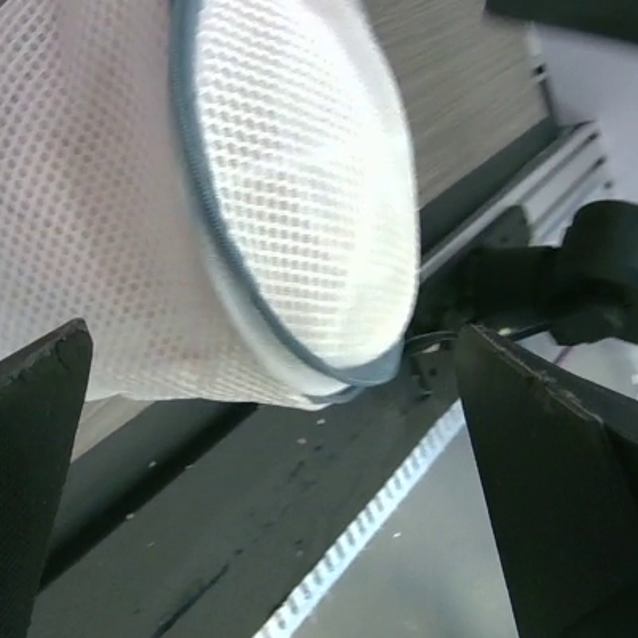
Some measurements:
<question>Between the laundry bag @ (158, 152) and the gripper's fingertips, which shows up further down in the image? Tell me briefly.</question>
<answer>In the image, the gripper's fingertips appear further down.</answer>
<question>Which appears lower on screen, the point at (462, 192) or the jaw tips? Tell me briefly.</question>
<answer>In the image, the jaw tips appear lower than the point at (462, 192).</answer>
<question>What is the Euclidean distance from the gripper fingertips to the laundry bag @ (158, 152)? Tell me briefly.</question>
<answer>The fingertips are 6.0 centimetres from the laundry bag.</answer>
